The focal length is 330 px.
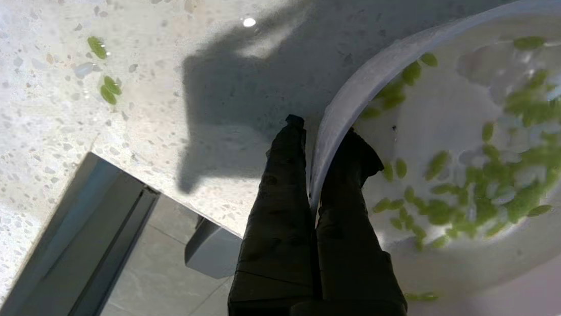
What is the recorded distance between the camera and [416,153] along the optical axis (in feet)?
0.459

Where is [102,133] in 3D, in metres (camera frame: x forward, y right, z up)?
(0.141, -0.077, 0.011)

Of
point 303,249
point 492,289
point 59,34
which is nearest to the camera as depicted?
point 303,249

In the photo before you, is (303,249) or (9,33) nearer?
(303,249)

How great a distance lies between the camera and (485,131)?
13.6 centimetres

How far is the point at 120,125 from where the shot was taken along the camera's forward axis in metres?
0.139

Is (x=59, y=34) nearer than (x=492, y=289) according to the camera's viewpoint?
Yes

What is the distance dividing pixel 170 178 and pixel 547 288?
0.561ft

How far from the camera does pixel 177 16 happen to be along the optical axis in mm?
116

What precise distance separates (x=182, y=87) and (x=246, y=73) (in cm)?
2.6

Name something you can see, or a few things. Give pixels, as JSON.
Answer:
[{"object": "small round pale pink bowl", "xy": [352, 88]}]

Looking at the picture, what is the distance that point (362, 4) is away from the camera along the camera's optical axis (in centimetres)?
11.3

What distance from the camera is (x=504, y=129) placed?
0.136 m

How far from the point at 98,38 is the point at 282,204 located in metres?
0.093

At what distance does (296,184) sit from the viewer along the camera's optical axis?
3.93 inches

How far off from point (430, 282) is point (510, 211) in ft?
0.156

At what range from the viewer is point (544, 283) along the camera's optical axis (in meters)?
0.144

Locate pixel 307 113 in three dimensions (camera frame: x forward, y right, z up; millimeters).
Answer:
(134, 10, 18)
